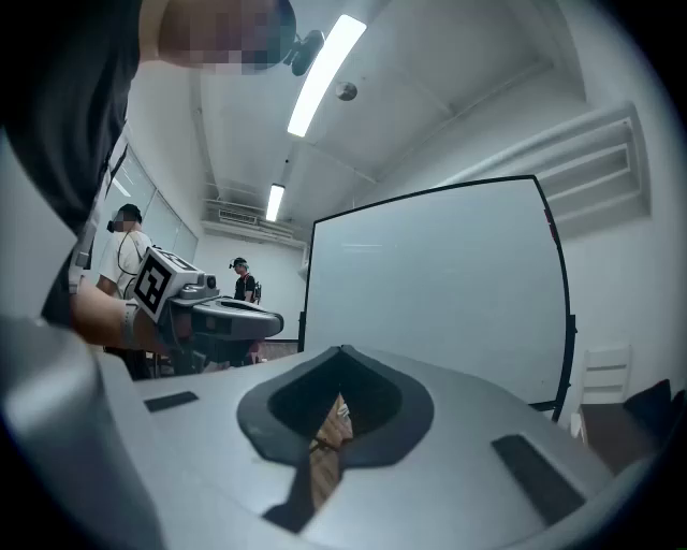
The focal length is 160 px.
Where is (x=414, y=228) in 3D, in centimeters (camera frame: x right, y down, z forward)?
(31.1, -18.7, 66.4)

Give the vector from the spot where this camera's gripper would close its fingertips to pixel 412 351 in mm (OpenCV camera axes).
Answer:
(276, 263, 462)

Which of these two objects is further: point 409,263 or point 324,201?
point 324,201

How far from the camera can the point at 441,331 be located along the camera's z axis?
20.83 inches

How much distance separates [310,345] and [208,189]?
406.3cm

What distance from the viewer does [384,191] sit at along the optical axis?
7.463ft

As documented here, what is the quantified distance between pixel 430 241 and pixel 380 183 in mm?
2271

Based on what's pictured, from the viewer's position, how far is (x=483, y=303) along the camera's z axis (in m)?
0.466

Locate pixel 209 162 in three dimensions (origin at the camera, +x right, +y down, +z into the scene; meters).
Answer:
(-2.433, -1.970, 2.112)

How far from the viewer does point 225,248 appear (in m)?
3.588

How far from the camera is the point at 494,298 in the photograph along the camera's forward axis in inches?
17.64

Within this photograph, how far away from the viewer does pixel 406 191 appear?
185.3 cm

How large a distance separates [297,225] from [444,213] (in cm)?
411.1

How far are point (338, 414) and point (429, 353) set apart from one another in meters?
1.045

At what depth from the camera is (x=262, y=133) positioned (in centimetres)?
176.3

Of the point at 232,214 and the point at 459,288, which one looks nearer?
the point at 459,288

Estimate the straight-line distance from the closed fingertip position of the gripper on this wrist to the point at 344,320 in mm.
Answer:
687

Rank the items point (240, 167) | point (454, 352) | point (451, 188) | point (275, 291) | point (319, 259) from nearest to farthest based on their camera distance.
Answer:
point (454, 352) → point (451, 188) → point (319, 259) → point (240, 167) → point (275, 291)

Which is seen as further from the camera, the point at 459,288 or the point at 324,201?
the point at 324,201

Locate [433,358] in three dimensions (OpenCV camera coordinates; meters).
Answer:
(0.336, 0.328, 0.523)

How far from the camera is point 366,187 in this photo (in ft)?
9.153

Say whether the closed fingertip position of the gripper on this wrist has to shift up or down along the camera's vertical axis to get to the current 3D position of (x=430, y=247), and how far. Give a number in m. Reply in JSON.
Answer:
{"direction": "up", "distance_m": 0.149}

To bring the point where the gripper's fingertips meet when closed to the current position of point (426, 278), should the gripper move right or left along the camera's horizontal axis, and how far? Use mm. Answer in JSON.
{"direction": "right", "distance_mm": 335}

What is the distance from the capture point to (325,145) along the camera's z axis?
1.954m

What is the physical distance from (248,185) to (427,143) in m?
3.225

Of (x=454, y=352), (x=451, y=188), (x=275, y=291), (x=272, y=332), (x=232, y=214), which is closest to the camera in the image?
(x=272, y=332)

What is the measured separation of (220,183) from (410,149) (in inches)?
140.36
